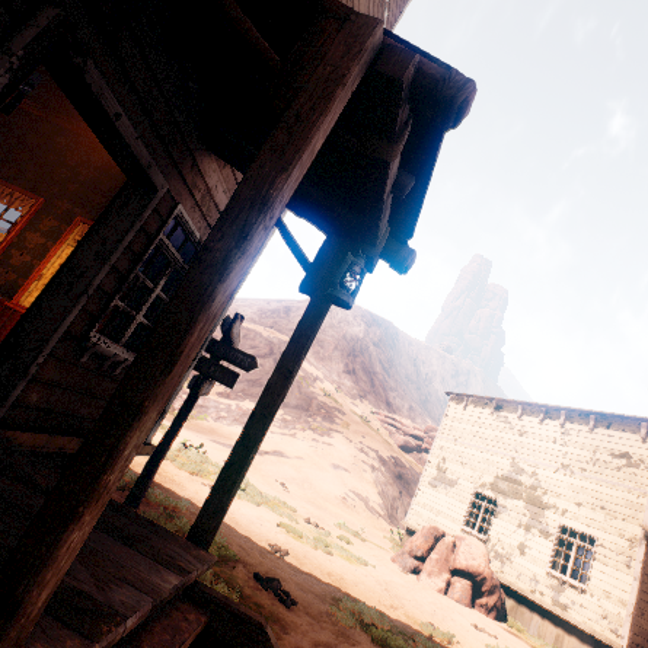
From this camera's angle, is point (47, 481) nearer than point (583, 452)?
Yes

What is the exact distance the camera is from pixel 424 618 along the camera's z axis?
10400mm

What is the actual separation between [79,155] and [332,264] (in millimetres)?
6129

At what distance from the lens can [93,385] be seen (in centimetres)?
479

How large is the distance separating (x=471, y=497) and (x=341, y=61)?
19.9 meters

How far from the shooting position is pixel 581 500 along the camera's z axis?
1532 centimetres

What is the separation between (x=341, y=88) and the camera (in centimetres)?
190

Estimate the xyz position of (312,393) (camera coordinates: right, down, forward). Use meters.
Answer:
(-0.90, 6.18, 43.88)

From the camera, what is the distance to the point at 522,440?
18.4 m

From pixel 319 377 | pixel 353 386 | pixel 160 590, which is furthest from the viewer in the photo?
pixel 353 386

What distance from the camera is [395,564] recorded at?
619 inches

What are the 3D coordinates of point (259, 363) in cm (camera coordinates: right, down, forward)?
(-606, 358, 4660)

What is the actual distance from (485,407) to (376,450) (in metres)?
17.6

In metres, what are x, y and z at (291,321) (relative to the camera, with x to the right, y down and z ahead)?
(-4.04, -0.67, 62.59)

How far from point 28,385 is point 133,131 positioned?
2161 mm

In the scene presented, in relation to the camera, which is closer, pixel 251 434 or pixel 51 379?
pixel 251 434

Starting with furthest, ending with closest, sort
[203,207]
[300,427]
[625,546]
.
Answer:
[300,427] > [625,546] > [203,207]

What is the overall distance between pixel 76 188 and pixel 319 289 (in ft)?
18.9

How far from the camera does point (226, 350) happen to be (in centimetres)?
790

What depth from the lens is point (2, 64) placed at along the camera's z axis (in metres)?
2.39

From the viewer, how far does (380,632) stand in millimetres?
7525

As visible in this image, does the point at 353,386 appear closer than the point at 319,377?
No

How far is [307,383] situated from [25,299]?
39.3m
